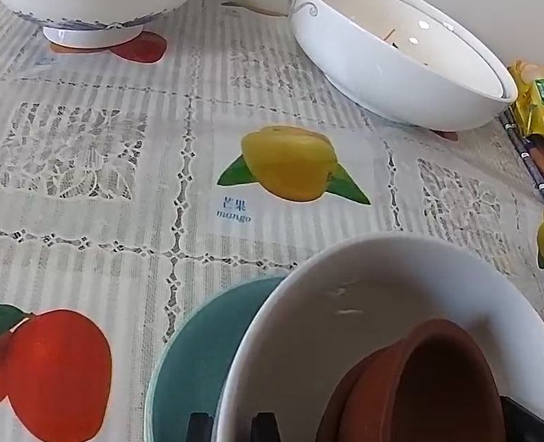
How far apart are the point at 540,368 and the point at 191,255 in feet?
0.480

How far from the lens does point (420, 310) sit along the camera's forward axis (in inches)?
5.17

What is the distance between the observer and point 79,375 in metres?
0.136

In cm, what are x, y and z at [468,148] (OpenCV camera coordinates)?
(16.8, -6.9, 33.8)

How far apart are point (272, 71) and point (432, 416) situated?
0.839 feet

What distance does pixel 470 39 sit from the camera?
1.152ft

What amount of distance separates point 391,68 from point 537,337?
182 mm

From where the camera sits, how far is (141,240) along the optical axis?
179 mm

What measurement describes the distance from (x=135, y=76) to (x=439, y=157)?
0.694 feet

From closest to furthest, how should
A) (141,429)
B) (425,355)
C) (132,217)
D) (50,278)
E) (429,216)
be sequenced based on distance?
(425,355), (141,429), (50,278), (132,217), (429,216)

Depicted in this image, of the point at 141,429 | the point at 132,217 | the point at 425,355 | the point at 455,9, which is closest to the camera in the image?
the point at 425,355

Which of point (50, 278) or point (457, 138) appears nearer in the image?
point (50, 278)

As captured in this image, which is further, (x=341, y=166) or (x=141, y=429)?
(x=341, y=166)

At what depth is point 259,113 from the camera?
0.852 feet

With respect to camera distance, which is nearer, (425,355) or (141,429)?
(425,355)

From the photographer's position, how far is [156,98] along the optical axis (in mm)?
242

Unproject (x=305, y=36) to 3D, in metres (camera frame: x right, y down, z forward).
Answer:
(0.025, -0.129, 0.275)

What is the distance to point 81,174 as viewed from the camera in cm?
19.1

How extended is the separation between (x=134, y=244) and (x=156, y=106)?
0.326 feet

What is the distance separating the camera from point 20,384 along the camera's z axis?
12.6 centimetres

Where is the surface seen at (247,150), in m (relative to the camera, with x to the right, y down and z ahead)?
(-0.012, -0.038, 0.228)

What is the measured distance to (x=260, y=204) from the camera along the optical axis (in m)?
0.211

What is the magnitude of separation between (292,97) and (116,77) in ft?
0.378
